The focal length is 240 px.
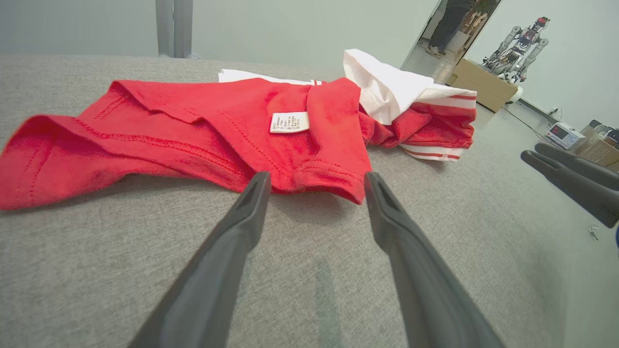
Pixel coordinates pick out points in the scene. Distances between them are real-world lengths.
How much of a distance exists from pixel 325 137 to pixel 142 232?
0.12 metres

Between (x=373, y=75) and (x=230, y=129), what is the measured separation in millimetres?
155

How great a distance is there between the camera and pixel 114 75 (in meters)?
0.21

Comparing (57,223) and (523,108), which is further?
(523,108)

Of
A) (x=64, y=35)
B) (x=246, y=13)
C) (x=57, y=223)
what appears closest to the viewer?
(x=57, y=223)

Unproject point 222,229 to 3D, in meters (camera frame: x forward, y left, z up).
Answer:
(0.074, 0.027, -0.020)

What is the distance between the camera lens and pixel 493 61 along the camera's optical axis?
4.19 meters

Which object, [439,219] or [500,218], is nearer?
[439,219]

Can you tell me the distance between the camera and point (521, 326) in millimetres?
175

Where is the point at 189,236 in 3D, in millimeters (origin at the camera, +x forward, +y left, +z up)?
(124, 64, -38)

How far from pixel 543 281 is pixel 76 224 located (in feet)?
1.24

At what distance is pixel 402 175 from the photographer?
0.791 ft

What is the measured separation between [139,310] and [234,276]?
0.06m

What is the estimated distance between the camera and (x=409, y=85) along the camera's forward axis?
23.2 centimetres

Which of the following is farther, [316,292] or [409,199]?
[409,199]

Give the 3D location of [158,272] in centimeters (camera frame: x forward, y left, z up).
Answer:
(10.7, 7.1, -5.0)

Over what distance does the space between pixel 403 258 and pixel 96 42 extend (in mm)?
640

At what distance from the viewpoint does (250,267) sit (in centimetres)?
12.4

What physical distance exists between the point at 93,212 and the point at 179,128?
64mm

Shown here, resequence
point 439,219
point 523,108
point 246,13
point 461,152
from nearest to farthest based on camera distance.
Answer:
point 439,219 < point 461,152 < point 246,13 < point 523,108

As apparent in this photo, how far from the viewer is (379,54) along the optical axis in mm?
992

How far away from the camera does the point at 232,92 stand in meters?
0.20

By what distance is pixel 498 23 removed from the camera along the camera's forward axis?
12.941 feet
